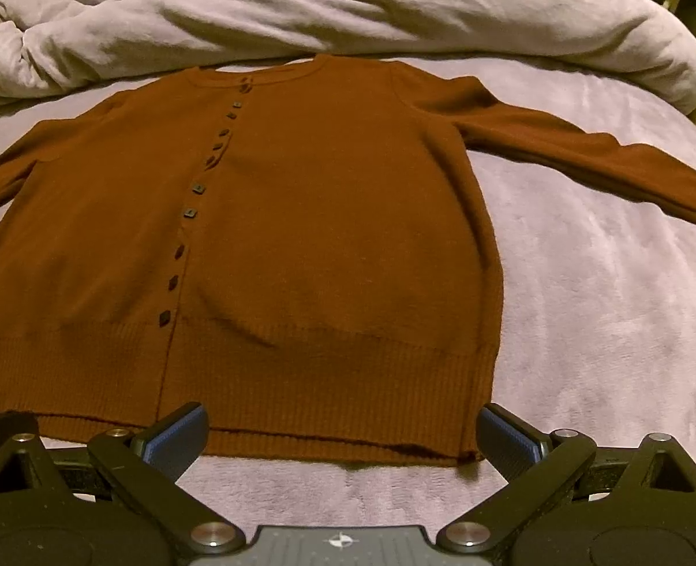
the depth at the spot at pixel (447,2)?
49.9 cm
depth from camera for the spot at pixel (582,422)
22.9 cm
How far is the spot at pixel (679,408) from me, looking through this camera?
22.1 cm
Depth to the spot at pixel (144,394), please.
23.8 cm
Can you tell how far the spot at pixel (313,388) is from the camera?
24.1 cm
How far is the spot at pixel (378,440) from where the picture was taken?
22.8 cm
